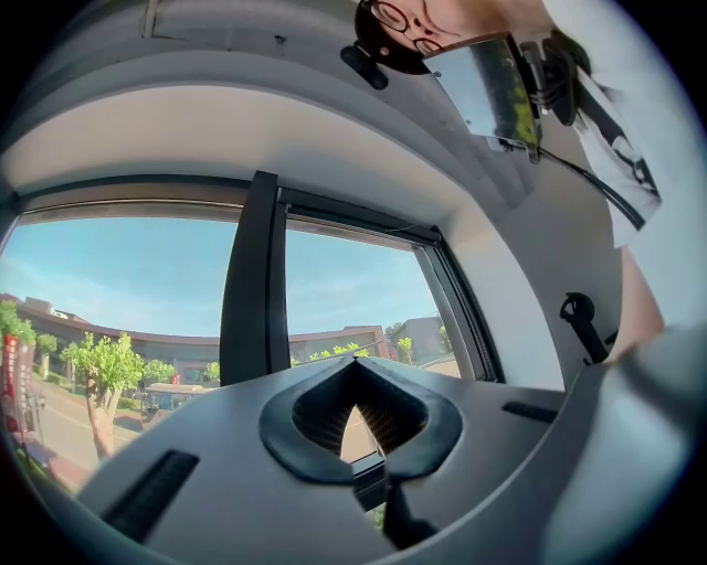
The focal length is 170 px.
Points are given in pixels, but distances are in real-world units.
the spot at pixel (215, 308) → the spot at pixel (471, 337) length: 38.2 inches.
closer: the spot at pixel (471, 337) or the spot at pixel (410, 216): The spot at pixel (471, 337).
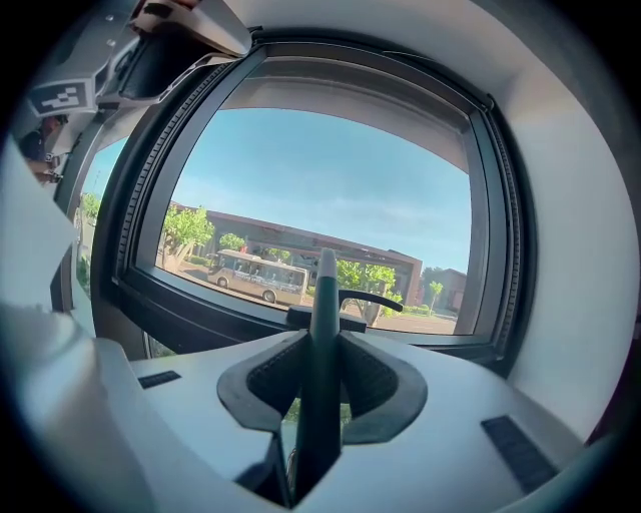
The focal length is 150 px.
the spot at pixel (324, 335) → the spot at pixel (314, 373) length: 1.1 inches.
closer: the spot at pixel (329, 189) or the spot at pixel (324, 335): The spot at pixel (324, 335).
